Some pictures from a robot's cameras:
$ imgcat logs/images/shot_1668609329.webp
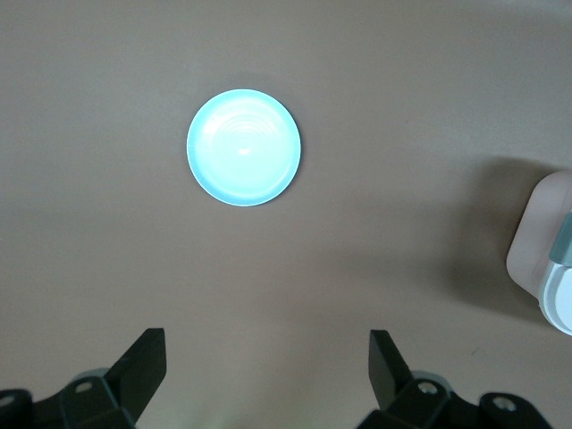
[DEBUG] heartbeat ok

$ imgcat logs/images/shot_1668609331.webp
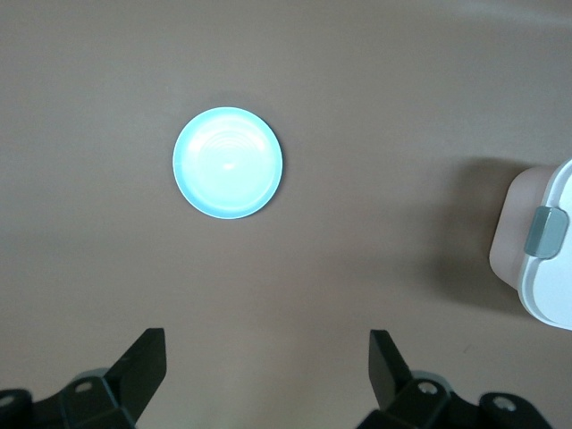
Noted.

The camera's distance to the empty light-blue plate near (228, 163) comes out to 59 centimeters.
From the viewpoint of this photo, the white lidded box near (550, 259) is 44 centimeters away.
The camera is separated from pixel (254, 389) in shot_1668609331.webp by 65 centimeters.
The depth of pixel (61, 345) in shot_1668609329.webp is 66 centimeters.
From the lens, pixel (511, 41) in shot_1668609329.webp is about 52 centimeters away.
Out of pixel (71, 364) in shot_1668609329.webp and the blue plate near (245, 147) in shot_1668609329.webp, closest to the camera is the blue plate near (245, 147) in shot_1668609329.webp.
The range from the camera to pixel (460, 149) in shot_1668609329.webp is 55 centimeters.
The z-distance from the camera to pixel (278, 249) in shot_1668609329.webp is 60 centimeters.
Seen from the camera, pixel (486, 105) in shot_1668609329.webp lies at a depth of 54 centimeters.
